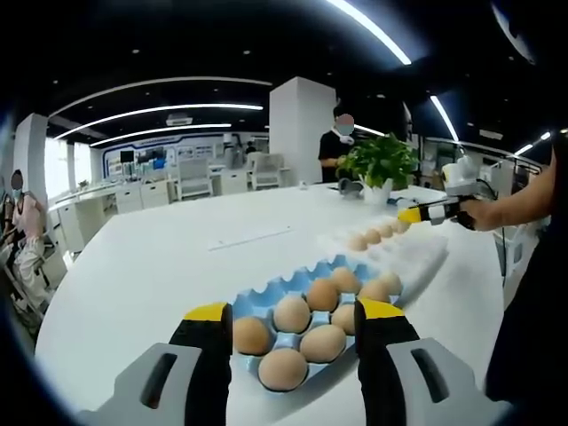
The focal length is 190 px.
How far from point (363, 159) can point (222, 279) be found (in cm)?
73.6

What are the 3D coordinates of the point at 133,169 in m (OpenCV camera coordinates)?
(-4.363, -1.308, 3.786)

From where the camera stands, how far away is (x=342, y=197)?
3.140 feet

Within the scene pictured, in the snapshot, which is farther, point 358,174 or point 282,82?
point 282,82

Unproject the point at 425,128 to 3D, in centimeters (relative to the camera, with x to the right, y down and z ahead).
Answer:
(376.9, -244.5, 383.1)

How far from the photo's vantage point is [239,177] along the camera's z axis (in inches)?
102.60

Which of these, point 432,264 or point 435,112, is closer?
point 432,264

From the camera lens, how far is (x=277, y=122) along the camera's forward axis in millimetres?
3512

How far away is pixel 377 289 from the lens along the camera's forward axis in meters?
0.200

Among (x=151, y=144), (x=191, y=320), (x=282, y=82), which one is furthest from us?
(x=151, y=144)

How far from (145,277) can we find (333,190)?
3.543 ft

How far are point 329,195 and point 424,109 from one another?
15.338 ft

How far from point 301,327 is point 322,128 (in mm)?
3704

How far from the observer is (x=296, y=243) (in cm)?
44.9

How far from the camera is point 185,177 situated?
2.112 meters

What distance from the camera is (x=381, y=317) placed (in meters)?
0.082

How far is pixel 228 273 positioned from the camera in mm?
323

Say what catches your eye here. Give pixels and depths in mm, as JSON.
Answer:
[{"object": "broad white table", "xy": [177, 257], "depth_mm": 364}, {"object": "white tray", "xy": [417, 257], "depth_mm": 311}, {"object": "blue egg tray", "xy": [266, 297], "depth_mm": 238}]
